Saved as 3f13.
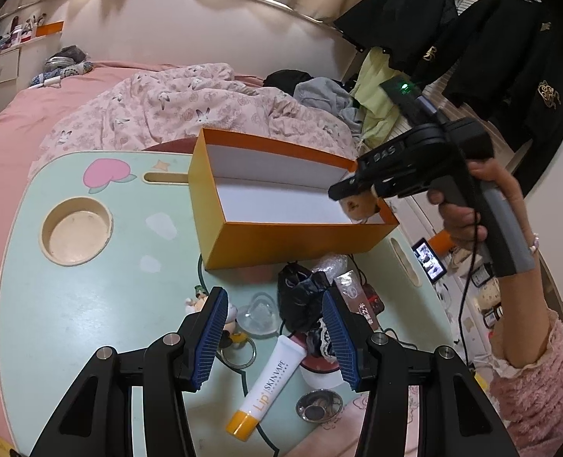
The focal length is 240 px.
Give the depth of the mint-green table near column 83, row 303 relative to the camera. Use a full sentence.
The z-distance from the camera to the mint-green table near column 83, row 303 is 12.8cm.
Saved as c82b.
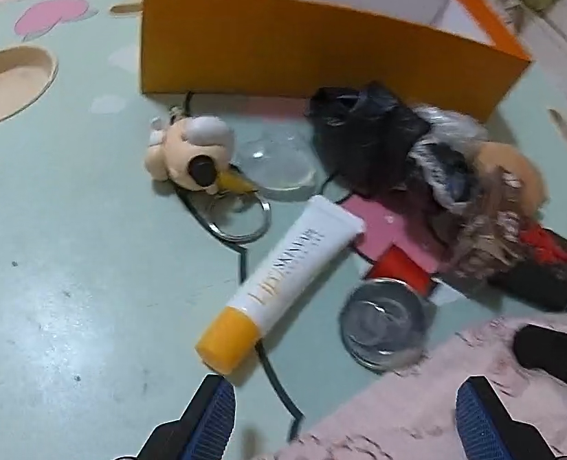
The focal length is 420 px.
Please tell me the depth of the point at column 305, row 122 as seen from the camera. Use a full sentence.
From the viewpoint of this photo, the point at column 305, row 122 is 24.1cm away.
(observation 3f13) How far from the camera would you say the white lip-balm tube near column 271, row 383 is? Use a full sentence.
From where the picture was taken, the white lip-balm tube near column 271, row 383 is about 14.8cm away.
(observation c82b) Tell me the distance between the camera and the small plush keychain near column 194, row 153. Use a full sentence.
The photo places the small plush keychain near column 194, row 153 at a depth of 17.7cm.
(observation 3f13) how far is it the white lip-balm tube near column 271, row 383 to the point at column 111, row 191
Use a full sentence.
The vector from the white lip-balm tube near column 271, row 383 to the point at column 111, row 191 has a length of 23.6cm.
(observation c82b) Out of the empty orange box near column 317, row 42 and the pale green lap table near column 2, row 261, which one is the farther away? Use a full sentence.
Out of the empty orange box near column 317, row 42 and the pale green lap table near column 2, row 261, the one further from the camera is the empty orange box.
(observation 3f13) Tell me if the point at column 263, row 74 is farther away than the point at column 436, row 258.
yes
